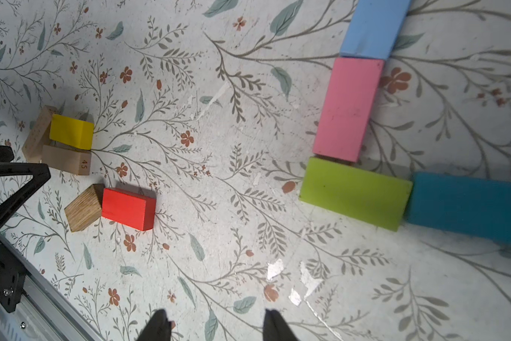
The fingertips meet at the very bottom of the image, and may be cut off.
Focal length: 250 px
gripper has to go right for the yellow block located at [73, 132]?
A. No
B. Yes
A. No
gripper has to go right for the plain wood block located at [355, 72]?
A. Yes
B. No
A. Yes
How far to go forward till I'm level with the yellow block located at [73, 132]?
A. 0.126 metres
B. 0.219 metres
B. 0.219 metres
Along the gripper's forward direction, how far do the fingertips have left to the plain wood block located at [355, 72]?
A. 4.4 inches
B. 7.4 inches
A. 4.4 inches
